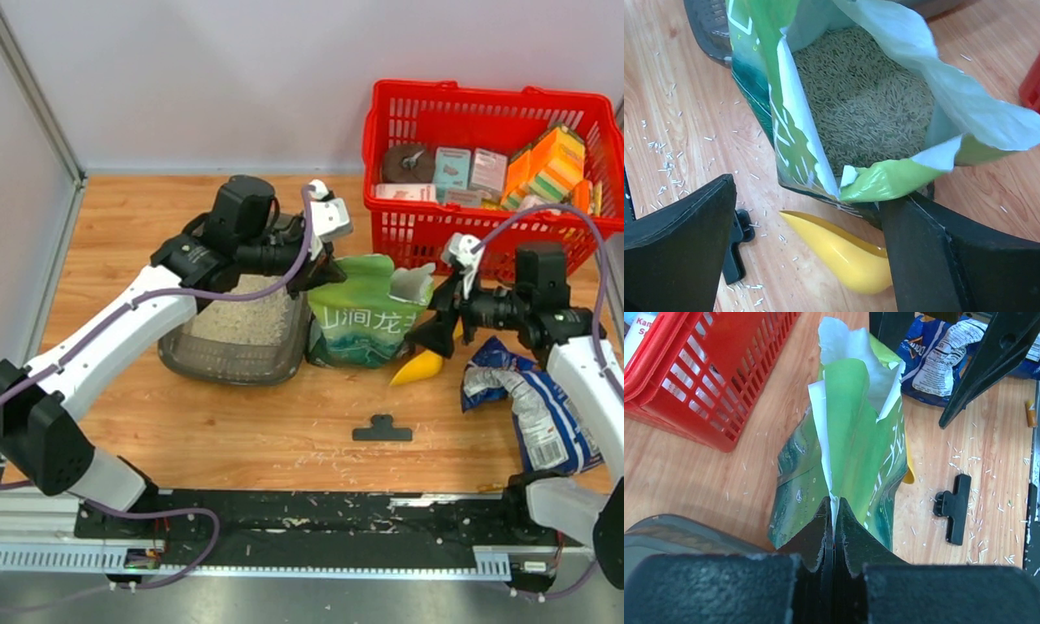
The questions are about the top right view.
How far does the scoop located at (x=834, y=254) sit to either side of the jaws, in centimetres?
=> Should be 3.0 centimetres to the right.
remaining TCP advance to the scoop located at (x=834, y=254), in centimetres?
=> Approximately 1.5 centimetres.
